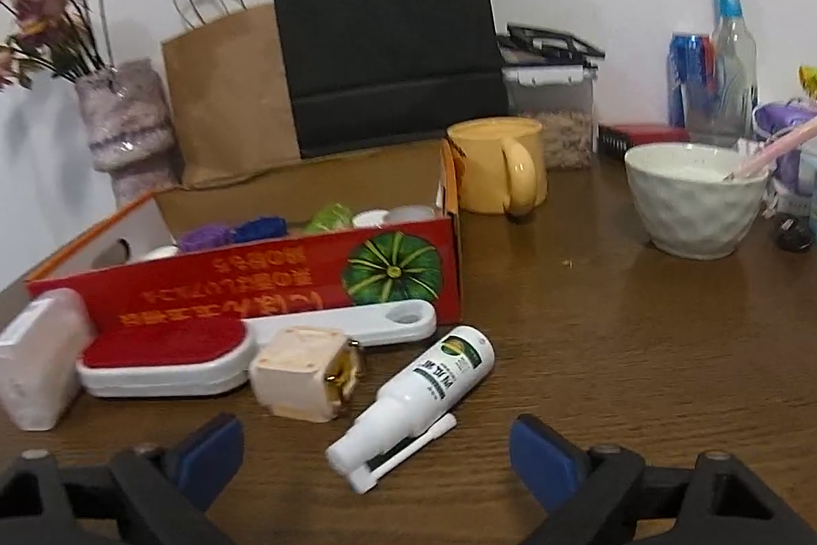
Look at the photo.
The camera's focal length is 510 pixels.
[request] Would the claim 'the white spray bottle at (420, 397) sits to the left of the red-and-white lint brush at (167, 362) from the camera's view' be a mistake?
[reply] yes
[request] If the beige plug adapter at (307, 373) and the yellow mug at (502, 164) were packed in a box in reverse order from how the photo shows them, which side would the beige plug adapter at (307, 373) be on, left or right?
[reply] right
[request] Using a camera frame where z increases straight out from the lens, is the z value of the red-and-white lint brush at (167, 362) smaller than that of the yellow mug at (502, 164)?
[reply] yes
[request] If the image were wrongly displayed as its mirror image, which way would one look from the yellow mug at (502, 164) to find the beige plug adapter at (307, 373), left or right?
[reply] right
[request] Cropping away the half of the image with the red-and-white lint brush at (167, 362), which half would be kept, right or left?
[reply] right
